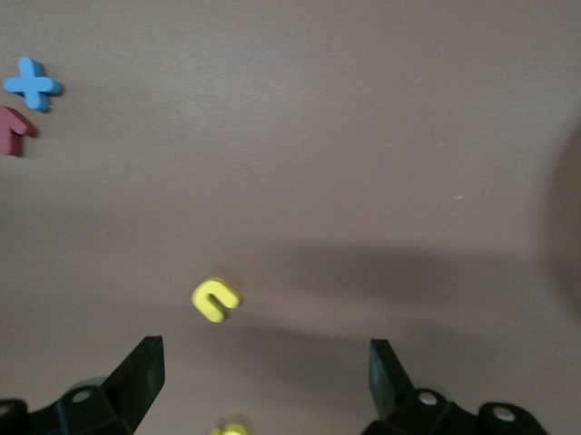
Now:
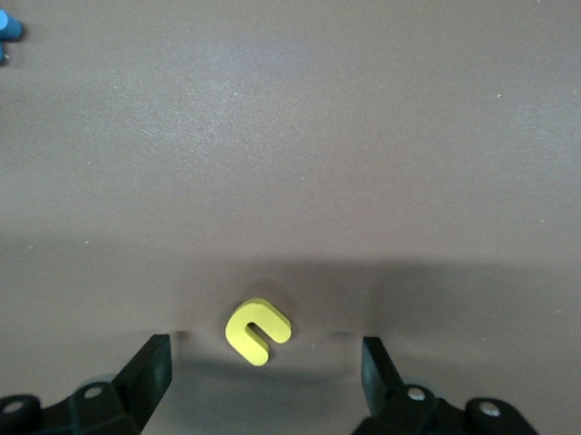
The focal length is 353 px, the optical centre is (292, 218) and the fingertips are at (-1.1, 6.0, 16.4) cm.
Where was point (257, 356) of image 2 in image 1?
[215, 316]
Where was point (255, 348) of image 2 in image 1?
[214, 310]
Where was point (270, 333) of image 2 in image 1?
[225, 301]
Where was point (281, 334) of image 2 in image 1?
[231, 302]
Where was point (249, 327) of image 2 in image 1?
[210, 297]
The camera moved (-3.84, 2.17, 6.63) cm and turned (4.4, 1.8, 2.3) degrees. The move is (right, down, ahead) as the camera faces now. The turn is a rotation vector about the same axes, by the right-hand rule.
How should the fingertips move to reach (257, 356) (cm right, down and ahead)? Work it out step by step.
Same point in image 1: (215, 316)
Lens distortion: small
Corrected for the turn = (215, 316) rotated by (-4.4, -1.8, -2.3) degrees = (206, 350)
Shift in x = 206 − 257 = -51 px
Pixels from centre = 206 − 292 = -86 px
Depth = (focal length × move right − pixels from centre × move ahead) ÷ shift = (353 × (-3.84) − (-86) × 6.63) ÷ (-51) = (-1355.52 − (-570.18)) ÷ (-51) = -785.34 ÷ (-51) = 15.4 cm
Right of the camera = (x − centre x) × depth ÷ focal length = (257 − 292) × 15.4 ÷ 353 = -1.5 cm
Down from the camera = (y − centre y) × depth ÷ focal length = (356 − 218) × 15.4 ÷ 353 = 6.0 cm
From the fingertips = (right, down, depth) − fingertips = (-1.5, 6.0, 15.4) − (-1.1, 6.0, 16.4) = (-0.4, 0.0, -1.0) cm
Between the fingers? yes
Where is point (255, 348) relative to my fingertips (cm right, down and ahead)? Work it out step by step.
Same point in image 1: (214, 310)
Lens distortion: small
Corrected for the turn = (214, 310) rotated by (-4.4, -1.8, -2.3) degrees = (205, 344)
Shift in x = 205 − 255 = -50 px
Pixels from centre = 205 − 292 = -87 px
Depth = (focal length × move right − pixels from centre × move ahead) ÷ shift = (353 × (-3.84) − (-87) × 6.63) ÷ (-50) = (-1355.52 − (-576.81)) ÷ (-50) = -778.71 ÷ (-50) = 15.6 cm
Right of the camera = (x − centre x) × depth ÷ focal length = (255 − 292) × 15.6 ÷ 353 = -1.6 cm
Down from the camera = (y − centre y) × depth ÷ focal length = (348 − 218) × 15.6 ÷ 353 = 5.7 cm
From the fingertips = (right, down, depth) − fingertips = (-1.6, 5.7, 15.6) − (-1.1, 6.0, 16.4) = (-0.5, -0.3, -0.8) cm
Between the fingers? yes
